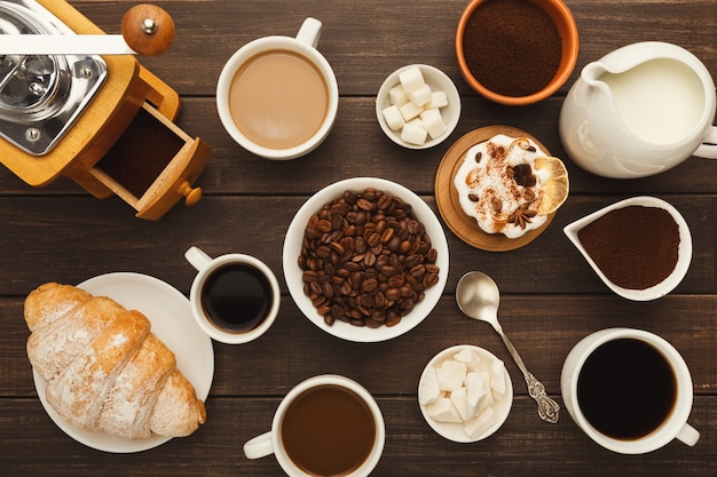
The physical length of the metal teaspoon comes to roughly 13.6 cm.
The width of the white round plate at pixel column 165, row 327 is 13.7 cm.
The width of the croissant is 9.5 cm.
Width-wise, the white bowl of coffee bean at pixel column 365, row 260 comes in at 12.1 cm.
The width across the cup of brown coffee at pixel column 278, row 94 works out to 9.2 cm.
